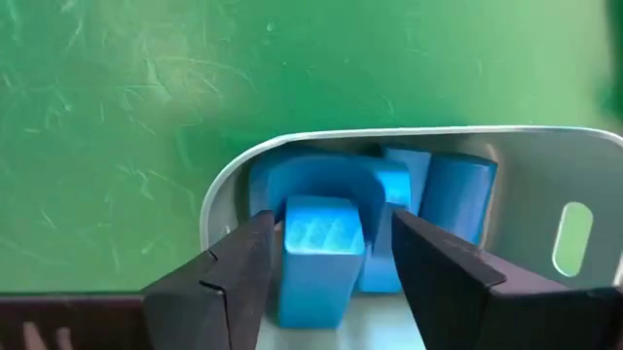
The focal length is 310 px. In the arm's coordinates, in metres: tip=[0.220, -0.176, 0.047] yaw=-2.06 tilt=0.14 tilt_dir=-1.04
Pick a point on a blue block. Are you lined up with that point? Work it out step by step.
Blue block: at (316, 257)
Where the gripper would land: (332, 212)
Error right in the picture: about -0.007 m
Error up in the picture: about -0.013 m
Picture right, in the arm's axes = (cos(yaw), sin(yaw)) = (cos(-2.06), sin(-2.06)) = (-0.470, -0.883)
Picture up, in the arm's axes = (-sin(yaw), cos(yaw)) = (0.883, -0.470)
Move = error right * picture right + error up * picture up = -0.007 * (-0.470, -0.883) + (-0.013) * (0.883, -0.470) = (-0.008, 0.012) m
Goal = tip + move = (0.220, -0.176) + (-0.008, 0.012) = (0.212, -0.164) m
Distance to move = sqrt((-0.008)^2 + 0.012^2) = 0.014 m
Lined up (within 0.02 m)? 0.014 < 0.02, so yes
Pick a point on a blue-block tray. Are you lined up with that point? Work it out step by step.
Blue-block tray: at (545, 157)
Where the gripper would land: (332, 212)
Error right in the picture: about 0.098 m
Error up in the picture: about 0.017 m
Picture right, in the arm's axes = (cos(yaw), sin(yaw)) = (cos(-2.06), sin(-2.06)) = (-0.470, -0.883)
Picture up, in the arm's axes = (-sin(yaw), cos(yaw)) = (0.883, -0.470)
Move = error right * picture right + error up * picture up = 0.098 * (-0.470, -0.883) + 0.017 * (0.883, -0.470) = (-0.031, -0.095) m
Goal = tip + move = (0.220, -0.176) + (-0.031, -0.095) = (0.189, -0.271) m
Distance to move = sqrt((-0.031)^2 + (-0.095)^2) = 0.100 m
Lined up (within 0.02 m)? 0.100 >= 0.02, so no
